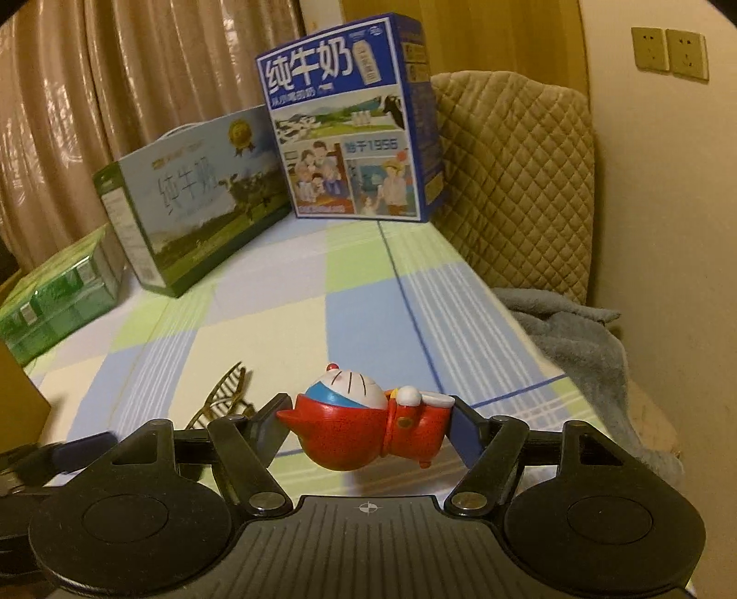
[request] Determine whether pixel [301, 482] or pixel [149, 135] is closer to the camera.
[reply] pixel [301, 482]
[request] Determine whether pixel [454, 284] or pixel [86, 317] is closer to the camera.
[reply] pixel [454, 284]
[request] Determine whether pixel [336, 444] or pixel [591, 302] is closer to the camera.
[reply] pixel [336, 444]
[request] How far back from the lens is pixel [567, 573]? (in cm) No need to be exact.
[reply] 3 cm
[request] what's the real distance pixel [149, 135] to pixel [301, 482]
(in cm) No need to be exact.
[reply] 143 cm
